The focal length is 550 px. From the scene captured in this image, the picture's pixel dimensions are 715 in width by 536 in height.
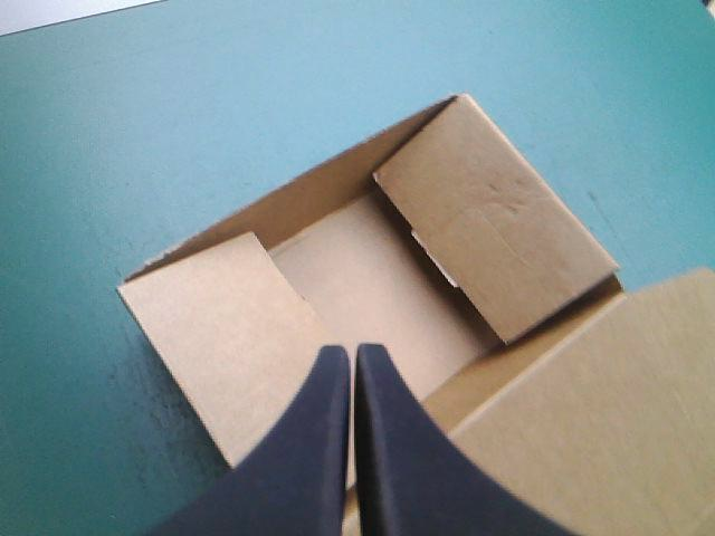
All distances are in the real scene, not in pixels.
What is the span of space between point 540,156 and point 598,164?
0.209ft

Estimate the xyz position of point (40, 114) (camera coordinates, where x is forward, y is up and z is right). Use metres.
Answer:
(0.463, 0.105, -0.259)

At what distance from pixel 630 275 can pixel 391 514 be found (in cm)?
52.9

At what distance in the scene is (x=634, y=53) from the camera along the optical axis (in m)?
0.64

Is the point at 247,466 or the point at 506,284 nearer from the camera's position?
the point at 247,466

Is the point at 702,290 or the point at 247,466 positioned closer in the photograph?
the point at 247,466

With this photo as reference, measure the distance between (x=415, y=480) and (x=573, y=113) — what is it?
0.59 metres

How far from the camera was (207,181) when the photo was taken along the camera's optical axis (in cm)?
47.0

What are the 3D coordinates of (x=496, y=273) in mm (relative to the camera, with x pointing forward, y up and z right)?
(425, -25, 110)

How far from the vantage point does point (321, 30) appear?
557 mm

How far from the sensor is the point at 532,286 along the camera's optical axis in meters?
0.41

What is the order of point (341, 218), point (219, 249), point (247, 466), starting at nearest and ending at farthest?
point (247, 466), point (219, 249), point (341, 218)

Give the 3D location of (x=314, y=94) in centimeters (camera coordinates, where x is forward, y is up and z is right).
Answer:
(52.6, 13.9, -3.7)

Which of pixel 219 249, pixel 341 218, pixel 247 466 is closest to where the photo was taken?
pixel 247 466

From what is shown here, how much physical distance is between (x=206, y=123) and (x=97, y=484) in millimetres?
295

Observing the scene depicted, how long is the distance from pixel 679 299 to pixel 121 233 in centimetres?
42.9

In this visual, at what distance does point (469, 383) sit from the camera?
40.9cm

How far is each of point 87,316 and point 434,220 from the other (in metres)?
0.27

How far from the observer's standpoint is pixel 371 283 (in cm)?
46.6

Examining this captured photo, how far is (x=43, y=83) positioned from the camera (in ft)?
1.55

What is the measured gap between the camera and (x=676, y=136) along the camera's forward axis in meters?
0.60

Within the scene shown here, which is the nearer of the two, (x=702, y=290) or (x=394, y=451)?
(x=394, y=451)

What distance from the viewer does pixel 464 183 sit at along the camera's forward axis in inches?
16.56
